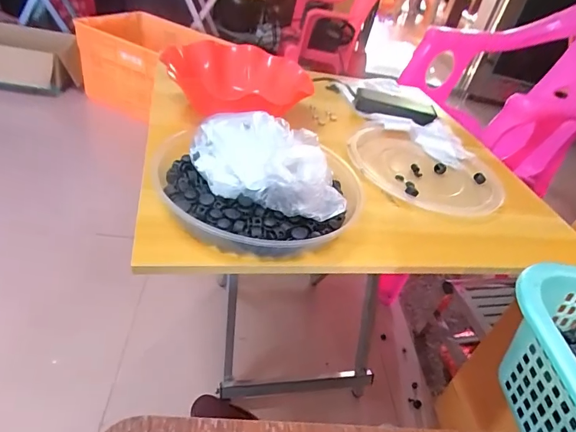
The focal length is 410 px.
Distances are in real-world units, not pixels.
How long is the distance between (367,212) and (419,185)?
0.12m

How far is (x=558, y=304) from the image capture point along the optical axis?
0.34 meters

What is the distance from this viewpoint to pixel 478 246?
1.811 feet

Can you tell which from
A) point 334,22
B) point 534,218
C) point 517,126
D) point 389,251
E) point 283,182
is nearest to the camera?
point 283,182

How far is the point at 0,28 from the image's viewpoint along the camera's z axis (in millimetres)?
1587

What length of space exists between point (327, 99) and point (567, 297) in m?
0.61

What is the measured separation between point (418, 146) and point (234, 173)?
15.33 inches

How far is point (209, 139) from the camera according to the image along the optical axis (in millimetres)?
473

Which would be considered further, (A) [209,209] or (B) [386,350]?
(B) [386,350]

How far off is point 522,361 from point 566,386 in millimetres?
45

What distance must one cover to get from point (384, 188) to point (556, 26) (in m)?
1.00

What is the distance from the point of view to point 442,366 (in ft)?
3.33

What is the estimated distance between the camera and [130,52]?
1.50 m

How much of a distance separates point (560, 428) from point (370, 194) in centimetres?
32.5

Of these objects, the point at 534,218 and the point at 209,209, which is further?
the point at 534,218

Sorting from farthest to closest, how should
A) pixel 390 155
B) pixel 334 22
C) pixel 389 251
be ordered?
pixel 334 22 > pixel 390 155 > pixel 389 251

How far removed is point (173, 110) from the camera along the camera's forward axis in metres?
0.67

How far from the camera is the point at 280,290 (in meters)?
1.12

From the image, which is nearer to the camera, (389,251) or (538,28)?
(389,251)

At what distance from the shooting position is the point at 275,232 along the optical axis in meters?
0.42

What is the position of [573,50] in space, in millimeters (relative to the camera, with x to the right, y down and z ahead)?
(778, -452, 1112)

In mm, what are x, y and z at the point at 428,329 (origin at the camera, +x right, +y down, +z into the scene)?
(376, 304, 1090)

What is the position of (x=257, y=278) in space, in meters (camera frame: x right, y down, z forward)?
(-0.086, 0.175, 1.132)
